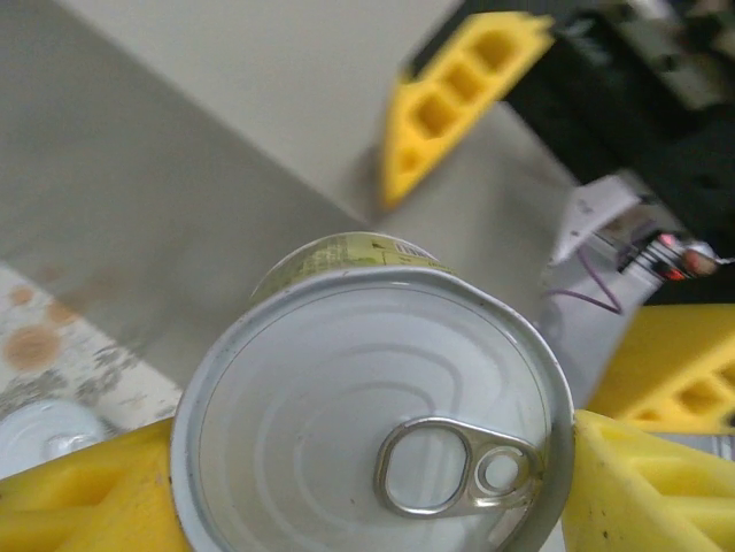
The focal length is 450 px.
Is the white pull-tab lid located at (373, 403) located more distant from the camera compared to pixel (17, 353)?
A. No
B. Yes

A

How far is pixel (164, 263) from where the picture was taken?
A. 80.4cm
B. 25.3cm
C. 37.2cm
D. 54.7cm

B

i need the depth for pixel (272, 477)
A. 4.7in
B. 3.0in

B

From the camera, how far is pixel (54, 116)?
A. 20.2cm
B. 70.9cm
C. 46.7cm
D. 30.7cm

A

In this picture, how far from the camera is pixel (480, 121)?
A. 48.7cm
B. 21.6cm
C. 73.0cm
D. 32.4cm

B

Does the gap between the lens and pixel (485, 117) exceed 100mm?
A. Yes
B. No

A

